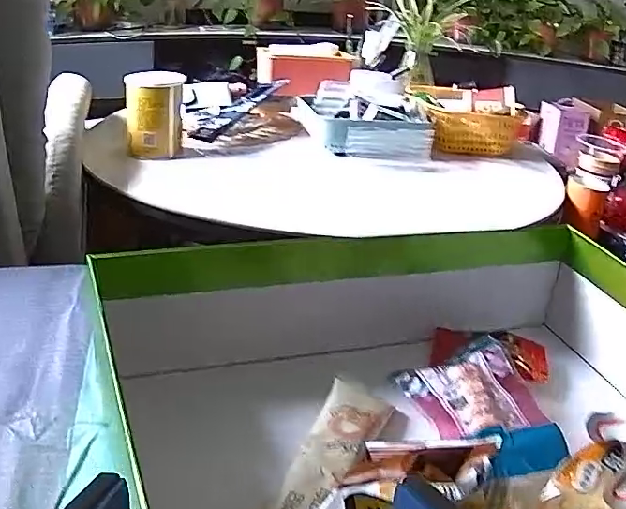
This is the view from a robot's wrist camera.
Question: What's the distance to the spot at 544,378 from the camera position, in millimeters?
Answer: 357 millimeters

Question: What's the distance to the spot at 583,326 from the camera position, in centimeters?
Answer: 39.0 centimeters

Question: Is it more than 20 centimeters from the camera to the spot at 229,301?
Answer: yes

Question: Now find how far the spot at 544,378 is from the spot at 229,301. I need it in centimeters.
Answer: 17.1 centimeters

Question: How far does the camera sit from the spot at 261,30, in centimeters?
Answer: 239.4 centimeters

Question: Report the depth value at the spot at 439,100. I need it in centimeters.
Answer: 116.2 centimeters

